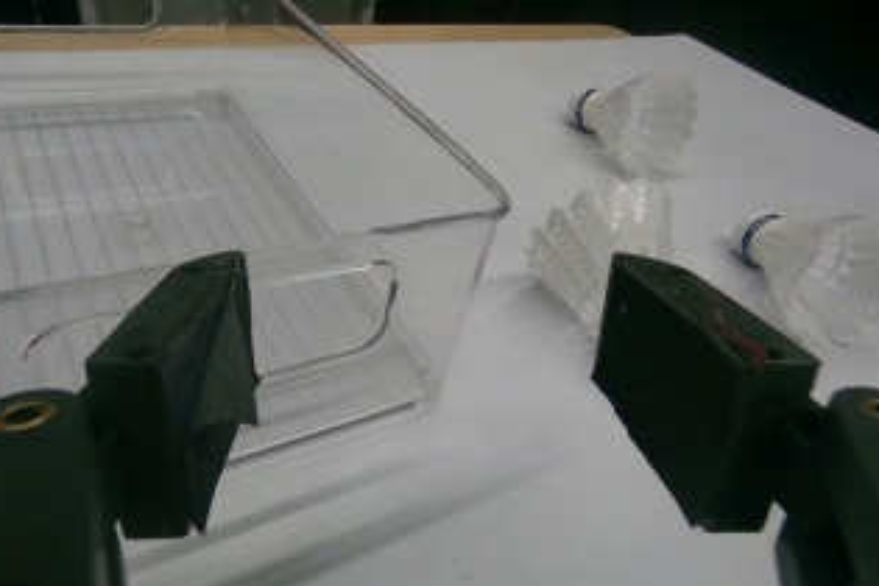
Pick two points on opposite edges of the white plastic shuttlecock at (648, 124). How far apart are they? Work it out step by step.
True size ≈ 7.3 cm
Edge pixels: (573, 124), (690, 124)
Size in the image = 690 − 573 = 117 px
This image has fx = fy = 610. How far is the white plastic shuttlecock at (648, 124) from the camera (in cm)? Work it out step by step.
Depth = focal length × true size ÷ size in the image = 610 × 7.3 ÷ 117 = 38.1 cm
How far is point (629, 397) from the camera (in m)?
0.10
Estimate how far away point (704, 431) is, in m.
0.08
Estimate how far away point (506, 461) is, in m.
0.20
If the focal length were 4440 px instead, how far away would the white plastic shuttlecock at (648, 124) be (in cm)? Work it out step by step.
Depth = focal length × true size ÷ size in the image = 4440 × 7.3 ÷ 117 = 277.0 cm
